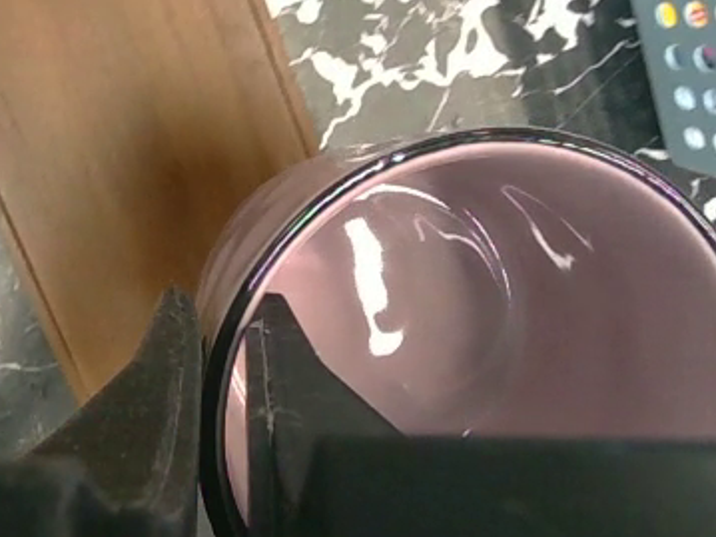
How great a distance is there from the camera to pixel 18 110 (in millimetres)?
240

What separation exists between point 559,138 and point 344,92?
0.170 m

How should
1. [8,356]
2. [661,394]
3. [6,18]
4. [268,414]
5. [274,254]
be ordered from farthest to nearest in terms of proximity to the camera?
[8,356] > [6,18] > [661,394] > [274,254] > [268,414]

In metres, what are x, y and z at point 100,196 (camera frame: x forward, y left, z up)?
(0.253, 0.078, 0.022)

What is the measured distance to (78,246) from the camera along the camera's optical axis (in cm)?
25.5

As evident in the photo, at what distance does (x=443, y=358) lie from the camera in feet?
0.630

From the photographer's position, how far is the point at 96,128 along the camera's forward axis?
0.813 feet

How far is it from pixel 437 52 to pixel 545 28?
4.1cm

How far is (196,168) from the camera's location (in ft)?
0.852

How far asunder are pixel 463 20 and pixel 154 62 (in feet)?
0.374

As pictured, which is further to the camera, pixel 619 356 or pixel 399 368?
pixel 399 368

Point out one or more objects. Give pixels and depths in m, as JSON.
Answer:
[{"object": "mauve cup", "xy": [533, 304], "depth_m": 0.183}]

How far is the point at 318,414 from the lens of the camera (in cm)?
9.1

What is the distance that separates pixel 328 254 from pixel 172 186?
9.2cm

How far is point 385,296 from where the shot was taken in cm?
18.9

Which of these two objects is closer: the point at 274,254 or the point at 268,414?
the point at 268,414

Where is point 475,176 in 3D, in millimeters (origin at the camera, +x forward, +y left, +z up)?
(166, -22, 18)

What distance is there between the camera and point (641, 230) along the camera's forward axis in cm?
14.9
